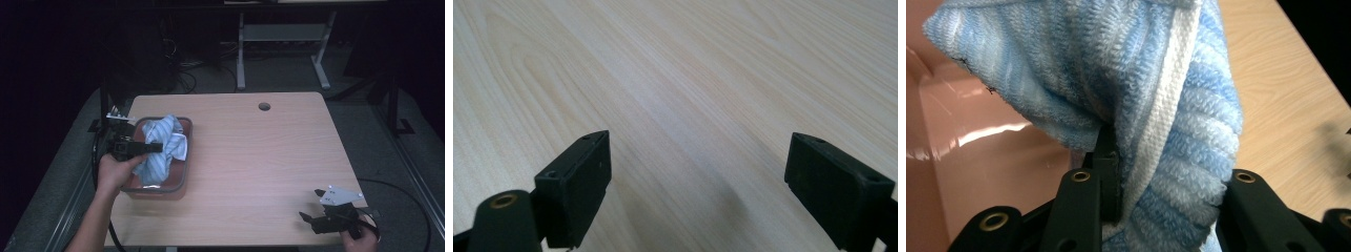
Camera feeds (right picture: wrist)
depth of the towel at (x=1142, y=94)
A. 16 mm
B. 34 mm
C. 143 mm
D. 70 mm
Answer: D
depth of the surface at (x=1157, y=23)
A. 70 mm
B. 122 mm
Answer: A
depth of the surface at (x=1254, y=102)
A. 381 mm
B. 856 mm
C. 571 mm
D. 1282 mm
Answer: A
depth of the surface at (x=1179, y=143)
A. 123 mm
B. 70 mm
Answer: B
